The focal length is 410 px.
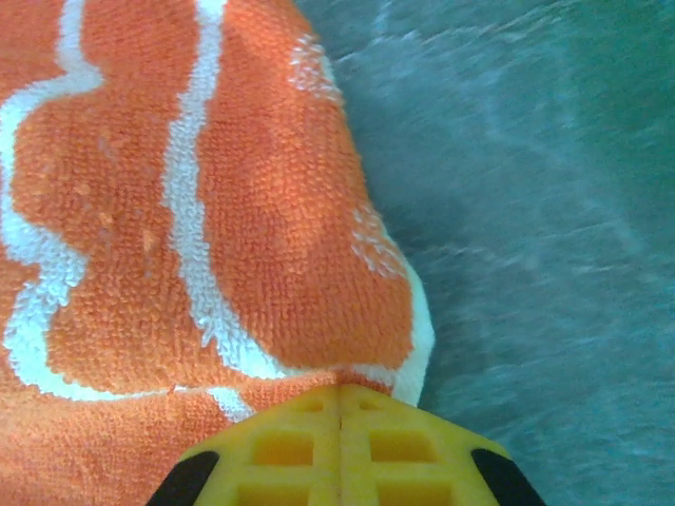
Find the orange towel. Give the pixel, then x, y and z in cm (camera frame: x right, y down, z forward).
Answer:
[211,211], at (-2.8, -0.8, 8.7)

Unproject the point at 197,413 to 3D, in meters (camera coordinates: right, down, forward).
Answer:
(-0.034, 0.038, 0.095)

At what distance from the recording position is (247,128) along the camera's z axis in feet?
0.297

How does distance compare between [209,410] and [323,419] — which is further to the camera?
[209,410]

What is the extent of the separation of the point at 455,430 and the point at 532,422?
0.032 meters

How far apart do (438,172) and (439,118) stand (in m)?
0.012

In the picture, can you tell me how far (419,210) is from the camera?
9.4 centimetres

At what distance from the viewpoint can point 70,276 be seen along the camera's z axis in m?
0.078

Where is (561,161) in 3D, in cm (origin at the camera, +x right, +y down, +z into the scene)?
(4.8, -1.9, 9.0)

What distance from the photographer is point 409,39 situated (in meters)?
0.094

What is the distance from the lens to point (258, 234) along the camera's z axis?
8.6cm

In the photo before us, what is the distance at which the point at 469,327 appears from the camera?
93mm

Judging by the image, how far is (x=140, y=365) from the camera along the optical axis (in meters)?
0.080

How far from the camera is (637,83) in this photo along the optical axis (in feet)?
0.288

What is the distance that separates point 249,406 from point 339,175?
55 mm

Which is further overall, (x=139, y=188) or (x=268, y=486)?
(x=139, y=188)

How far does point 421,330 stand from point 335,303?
20 mm
